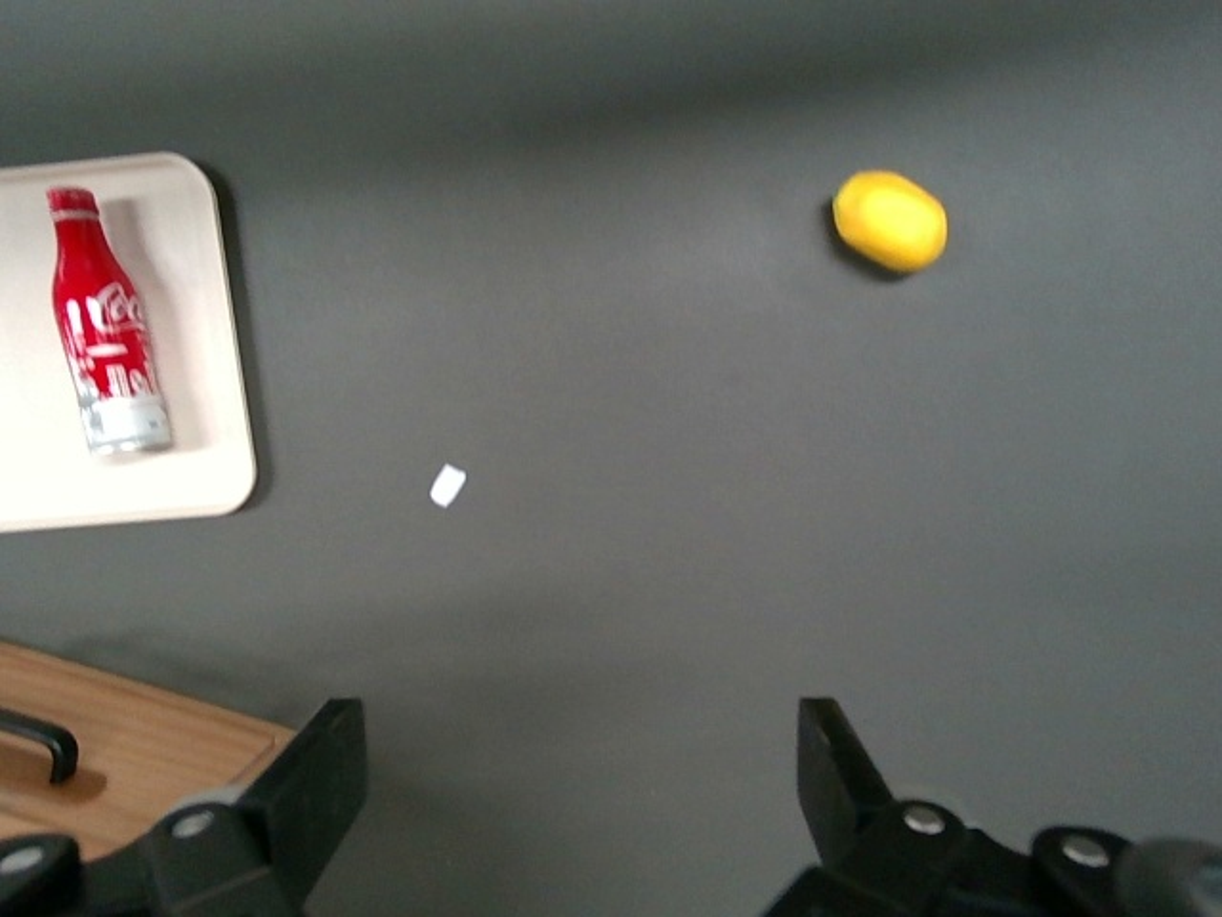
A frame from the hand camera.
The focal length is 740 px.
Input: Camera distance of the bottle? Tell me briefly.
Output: The bottle sits about 0.512m away.
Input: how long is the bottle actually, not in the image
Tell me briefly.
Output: close to 0.184m
